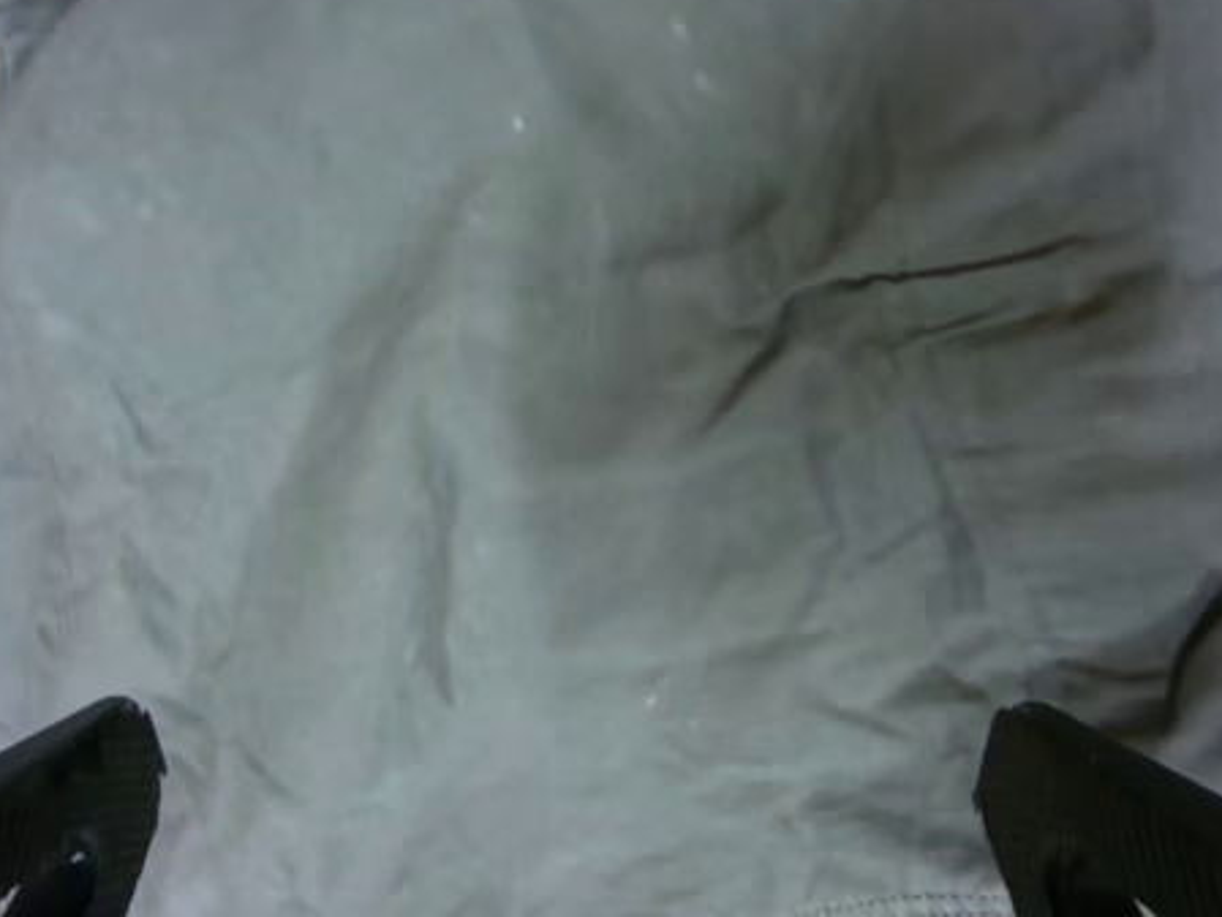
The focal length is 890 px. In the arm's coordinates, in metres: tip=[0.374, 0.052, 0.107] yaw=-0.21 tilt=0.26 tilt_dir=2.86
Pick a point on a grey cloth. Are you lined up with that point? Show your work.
Grey cloth: pixel (586, 374)
Going straight down, the gripper lands at: (703, 381)
Gap right in the picture ~ -0.026 m
Gap up in the picture ~ -0.001 m
Picture right, in the arm's axes = (cos(yaw), sin(yaw)) = (cos(-0.21), sin(-0.21)) = (0.978, -0.208)
Picture up, in the arm's axes = (-sin(yaw), cos(yaw)) = (0.208, 0.978)
Move = gap right * picture right + gap up * picture up = -0.026 * (0.978, -0.208) + (-0.001) * (0.208, 0.978) = (-0.026, 0.004) m
New position = tip + move = (0.374, 0.052) + (-0.026, 0.004) = (0.348, 0.056) m
Length of the move = sqrt((-0.026)**2 + 0.004**2) = 0.026 m
Lined up (within 0.02 m)? 0.026 >= 0.02, so no
